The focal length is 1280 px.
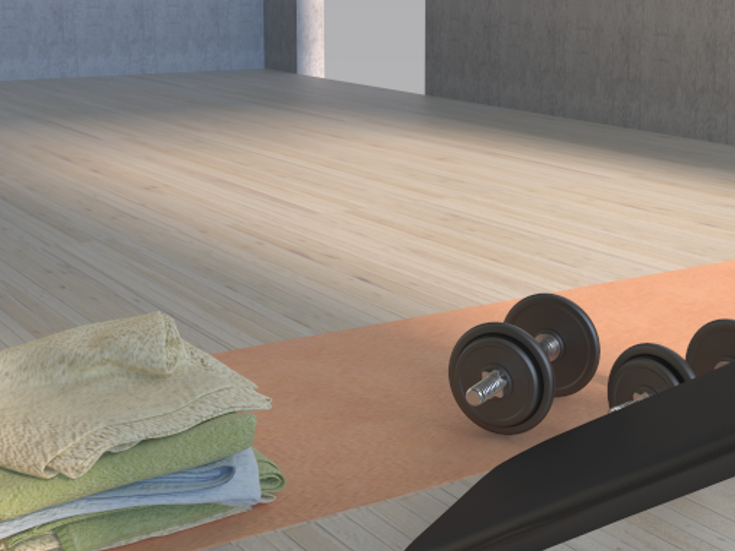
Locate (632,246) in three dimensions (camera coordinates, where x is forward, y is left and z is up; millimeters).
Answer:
(3241, -676, 73)

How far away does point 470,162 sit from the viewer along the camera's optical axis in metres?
4.56

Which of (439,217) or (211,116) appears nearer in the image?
(439,217)

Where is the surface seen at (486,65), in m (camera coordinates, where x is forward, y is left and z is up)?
(6.27, -0.59, 1.04)

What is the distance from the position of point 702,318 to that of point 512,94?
12.0 feet

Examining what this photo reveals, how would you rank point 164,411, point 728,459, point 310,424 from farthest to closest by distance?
point 310,424 → point 164,411 → point 728,459

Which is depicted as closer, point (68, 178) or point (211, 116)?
point (68, 178)

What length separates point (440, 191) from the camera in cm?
400

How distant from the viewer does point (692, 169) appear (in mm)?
4393

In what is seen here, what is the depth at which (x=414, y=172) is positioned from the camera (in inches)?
171

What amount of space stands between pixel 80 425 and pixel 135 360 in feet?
0.62

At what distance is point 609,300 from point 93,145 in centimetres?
280

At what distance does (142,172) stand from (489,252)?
1.61 metres

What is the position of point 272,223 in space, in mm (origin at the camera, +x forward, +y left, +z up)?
(3543, 259, 144)

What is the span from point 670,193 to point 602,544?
250 cm

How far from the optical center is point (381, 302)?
2737 mm

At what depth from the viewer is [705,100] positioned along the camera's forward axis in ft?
16.6

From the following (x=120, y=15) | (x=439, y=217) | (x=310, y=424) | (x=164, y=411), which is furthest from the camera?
(x=120, y=15)

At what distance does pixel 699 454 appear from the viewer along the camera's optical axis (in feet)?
3.72

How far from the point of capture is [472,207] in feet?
12.3

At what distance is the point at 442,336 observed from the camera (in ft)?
8.17

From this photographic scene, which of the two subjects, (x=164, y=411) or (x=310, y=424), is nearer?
(x=164, y=411)

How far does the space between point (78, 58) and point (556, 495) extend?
6910 mm
